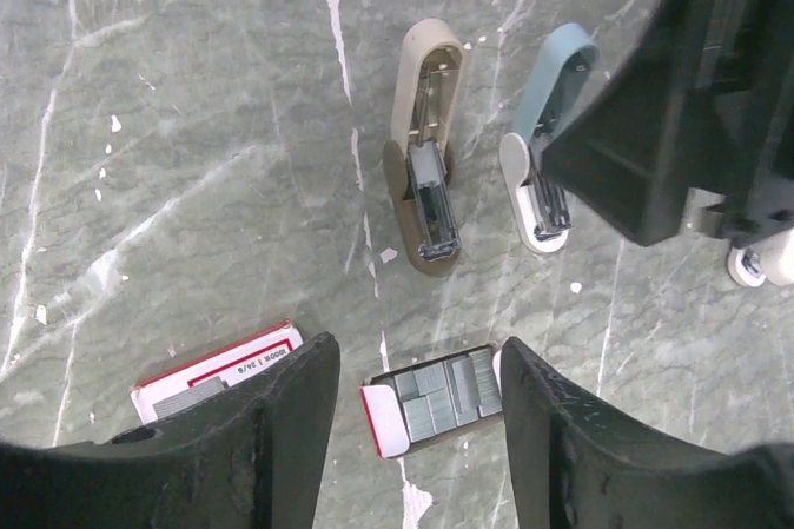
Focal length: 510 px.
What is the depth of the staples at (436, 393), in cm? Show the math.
Real size ≈ 3.8 cm
Opposite edges: (426, 360), (449, 432)
Size in pixels = √((449 − 426)² + (432 − 360)²) = 76 px
Distance from the camera = focal length × real size / size in pixels = 510 × 3.8 / 76 = 25.5 cm
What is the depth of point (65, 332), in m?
0.202
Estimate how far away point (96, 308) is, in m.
0.206
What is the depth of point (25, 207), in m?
0.198
